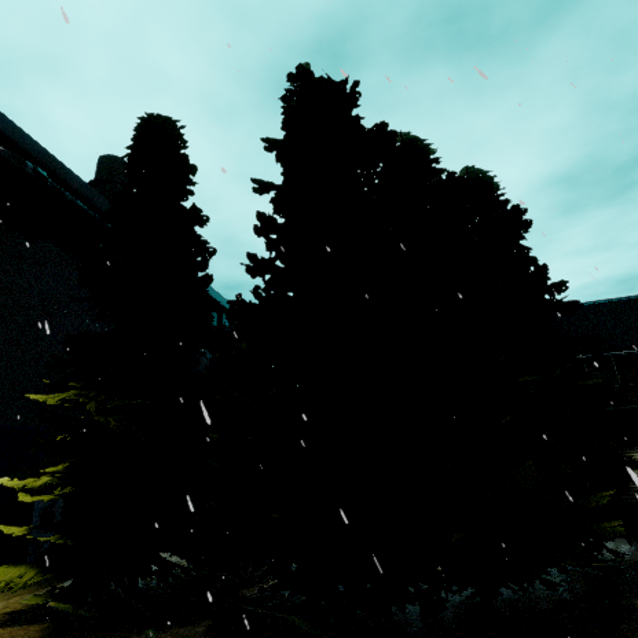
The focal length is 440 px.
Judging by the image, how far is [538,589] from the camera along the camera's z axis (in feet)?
37.9

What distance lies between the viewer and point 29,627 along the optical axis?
31.4 ft

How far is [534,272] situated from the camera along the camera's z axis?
14981 millimetres

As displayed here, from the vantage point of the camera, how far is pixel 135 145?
15.1 meters

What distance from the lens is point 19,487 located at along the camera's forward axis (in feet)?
34.5

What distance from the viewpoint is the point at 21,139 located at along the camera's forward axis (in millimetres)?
15741

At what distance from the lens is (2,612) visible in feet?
35.5

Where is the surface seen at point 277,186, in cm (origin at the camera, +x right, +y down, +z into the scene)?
(-132, -392, 1291)

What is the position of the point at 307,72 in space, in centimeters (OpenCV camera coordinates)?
(-45, -762, 1363)

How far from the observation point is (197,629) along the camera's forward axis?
9.20 meters

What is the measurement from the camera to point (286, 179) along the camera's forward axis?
42.7 feet
